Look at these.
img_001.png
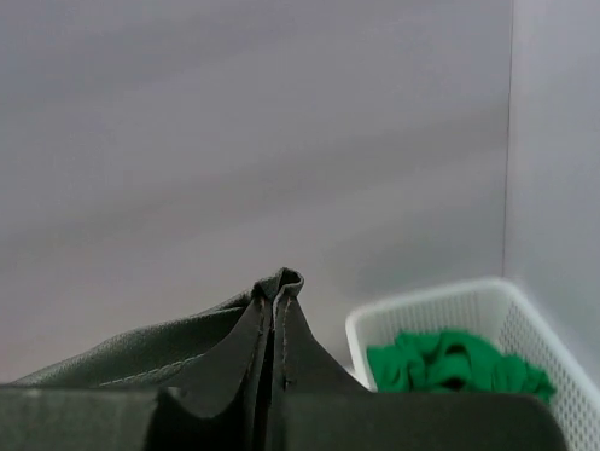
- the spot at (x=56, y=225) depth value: 59.6 cm
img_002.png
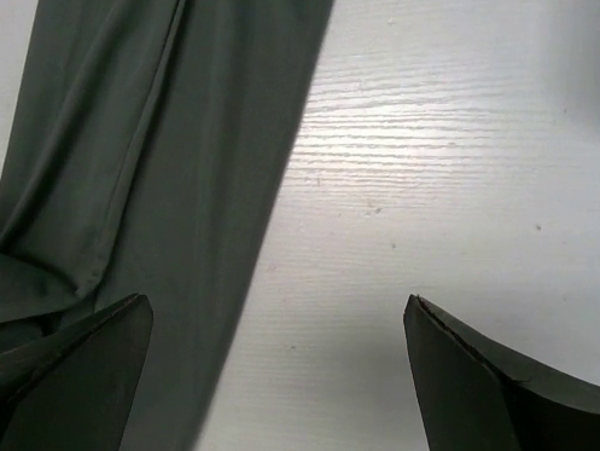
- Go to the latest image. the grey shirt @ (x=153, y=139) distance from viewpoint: 31.6 cm
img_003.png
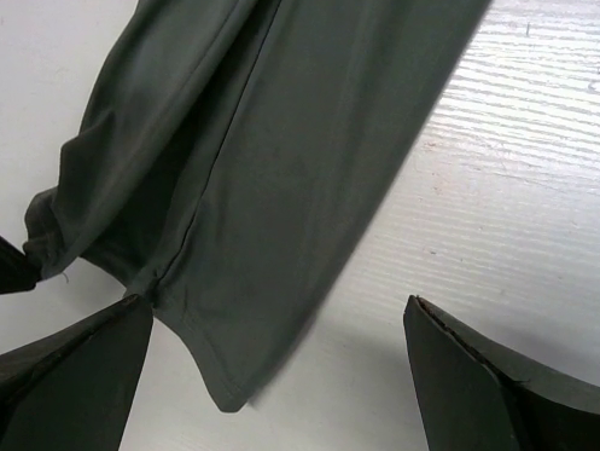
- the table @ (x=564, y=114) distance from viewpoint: 20.4 cm
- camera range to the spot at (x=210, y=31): 27.7 cm
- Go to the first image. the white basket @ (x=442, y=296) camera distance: 73.1 cm
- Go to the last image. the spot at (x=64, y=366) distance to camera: 9.3 cm
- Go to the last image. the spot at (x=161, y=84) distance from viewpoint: 29.4 cm
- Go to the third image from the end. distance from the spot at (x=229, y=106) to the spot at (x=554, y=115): 36.3 cm
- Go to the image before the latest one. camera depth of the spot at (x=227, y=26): 30.4 cm
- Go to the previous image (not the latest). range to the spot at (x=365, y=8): 28.7 cm
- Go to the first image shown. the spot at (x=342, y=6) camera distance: 52.5 cm
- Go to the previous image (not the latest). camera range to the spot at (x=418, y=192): 28.3 cm
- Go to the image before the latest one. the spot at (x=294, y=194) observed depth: 29.9 cm
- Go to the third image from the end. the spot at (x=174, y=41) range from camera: 51.6 cm
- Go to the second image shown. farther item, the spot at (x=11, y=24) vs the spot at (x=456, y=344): The spot at (x=11, y=24)
